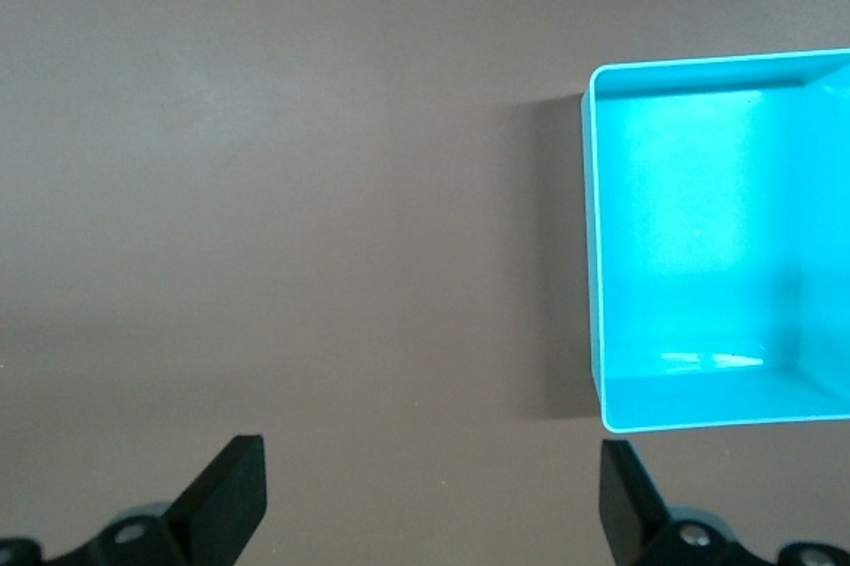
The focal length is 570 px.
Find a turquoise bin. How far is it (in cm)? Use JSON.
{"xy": [694, 241], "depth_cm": 58.8}
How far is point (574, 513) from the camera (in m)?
0.634
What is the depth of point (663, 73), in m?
0.496
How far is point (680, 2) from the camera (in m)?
0.553
